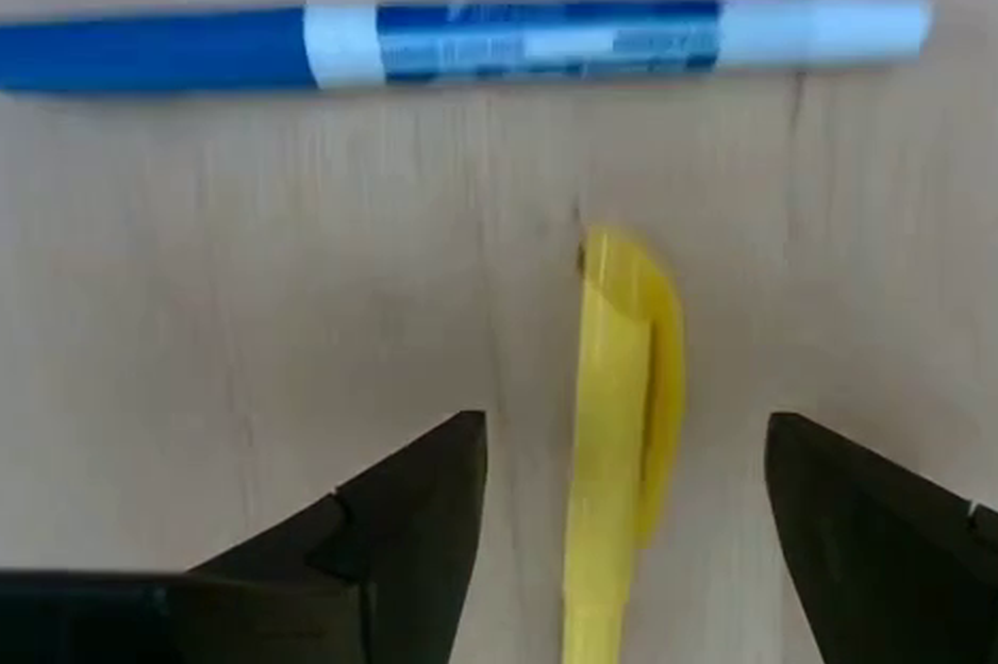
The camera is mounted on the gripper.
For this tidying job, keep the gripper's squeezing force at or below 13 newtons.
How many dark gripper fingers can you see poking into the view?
Two gripper fingers
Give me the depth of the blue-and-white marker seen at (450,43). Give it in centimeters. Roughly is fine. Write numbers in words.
Nine centimetres.
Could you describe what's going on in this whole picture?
A blue-and-white marker lies across the top of a pale wooden surface, with a yellow pen-like object with a clip lying upright below it. Two dark gripper fingers reach in from the bottom, one on either side of the yellow object. The image is a bit blurry.
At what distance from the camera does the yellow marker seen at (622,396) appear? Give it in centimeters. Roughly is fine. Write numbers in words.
Eleven centimetres.
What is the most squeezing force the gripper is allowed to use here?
The gripper may use at most 13 newtons of squeezing force.
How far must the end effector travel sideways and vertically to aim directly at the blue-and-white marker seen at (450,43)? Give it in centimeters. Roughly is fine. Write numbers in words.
Two centimetres left, six centimetres up.
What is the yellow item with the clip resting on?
It is resting on a pale, wood-grained surface.
